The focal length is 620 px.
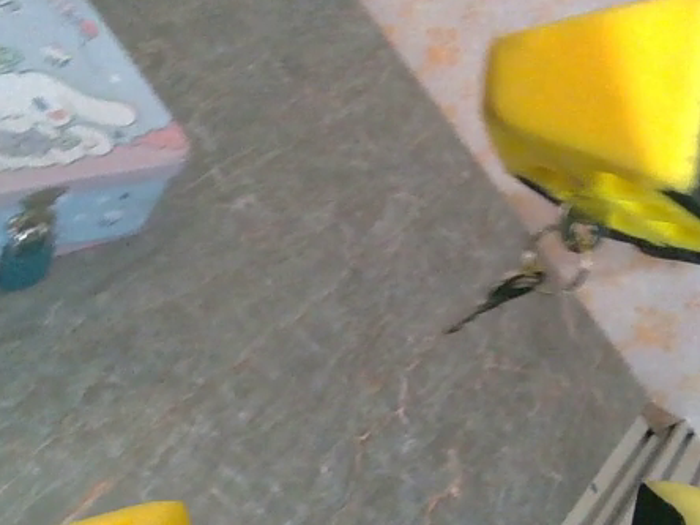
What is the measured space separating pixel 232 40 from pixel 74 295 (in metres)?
0.321

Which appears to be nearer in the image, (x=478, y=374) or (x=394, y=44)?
(x=478, y=374)

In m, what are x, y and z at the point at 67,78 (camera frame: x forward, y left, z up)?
(0.336, 0.145, 0.095)

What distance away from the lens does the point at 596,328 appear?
0.666 meters

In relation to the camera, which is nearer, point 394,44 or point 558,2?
point 558,2

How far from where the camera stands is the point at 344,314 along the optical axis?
45.9 centimetres

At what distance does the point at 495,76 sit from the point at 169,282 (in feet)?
1.030

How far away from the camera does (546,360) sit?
0.576 m

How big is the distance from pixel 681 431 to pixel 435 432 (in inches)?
14.62

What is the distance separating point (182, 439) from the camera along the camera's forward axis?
337 millimetres

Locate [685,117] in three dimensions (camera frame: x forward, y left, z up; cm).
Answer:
(10.1, -5.7, 2.5)

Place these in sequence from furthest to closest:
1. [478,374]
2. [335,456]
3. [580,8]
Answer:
[580,8]
[478,374]
[335,456]

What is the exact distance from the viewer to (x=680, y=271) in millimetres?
638

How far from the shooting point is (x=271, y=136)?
1.748 feet

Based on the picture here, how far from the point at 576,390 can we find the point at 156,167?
16.97 inches

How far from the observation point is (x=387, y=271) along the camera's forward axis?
516 mm

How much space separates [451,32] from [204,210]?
1.540ft

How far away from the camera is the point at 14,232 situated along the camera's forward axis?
0.309 metres

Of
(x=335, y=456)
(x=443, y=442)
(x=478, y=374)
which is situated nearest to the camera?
(x=335, y=456)

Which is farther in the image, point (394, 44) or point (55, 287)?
point (394, 44)

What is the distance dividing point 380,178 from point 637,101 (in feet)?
1.612

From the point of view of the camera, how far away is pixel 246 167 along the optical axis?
491mm

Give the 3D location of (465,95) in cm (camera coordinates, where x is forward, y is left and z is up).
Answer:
(77.1, -14.5, 20.8)
